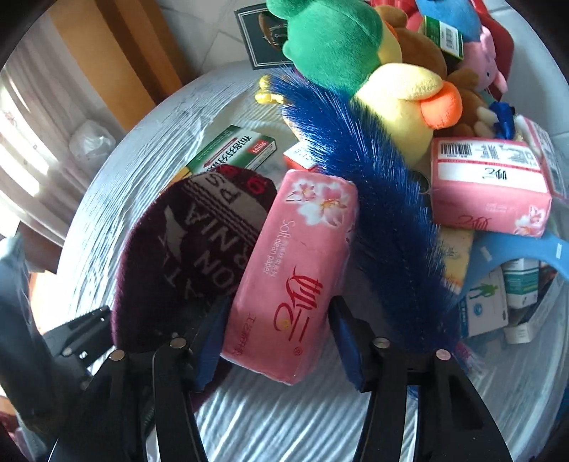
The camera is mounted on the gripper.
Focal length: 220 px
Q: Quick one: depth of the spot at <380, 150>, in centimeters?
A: 13 centimeters
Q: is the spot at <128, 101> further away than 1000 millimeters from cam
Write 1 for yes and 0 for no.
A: 0
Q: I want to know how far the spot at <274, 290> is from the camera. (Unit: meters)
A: 0.10 meters
